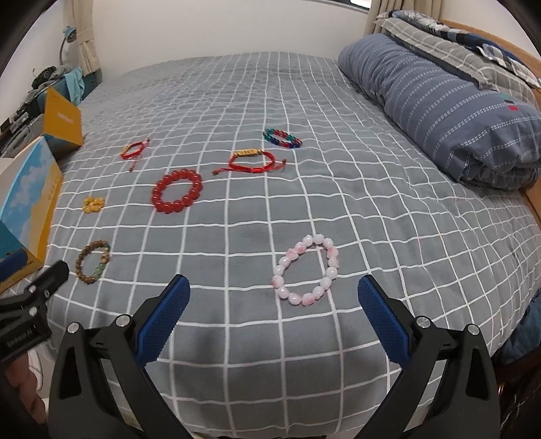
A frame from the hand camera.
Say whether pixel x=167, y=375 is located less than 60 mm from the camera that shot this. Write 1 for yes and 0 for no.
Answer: 0
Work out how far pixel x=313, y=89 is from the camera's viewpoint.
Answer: 609 mm
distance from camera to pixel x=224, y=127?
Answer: 375 mm
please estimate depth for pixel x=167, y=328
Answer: 78 mm
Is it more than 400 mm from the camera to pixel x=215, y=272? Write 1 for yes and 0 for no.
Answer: 0
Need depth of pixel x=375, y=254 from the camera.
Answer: 210 mm
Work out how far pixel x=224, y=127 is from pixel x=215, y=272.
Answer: 300 mm
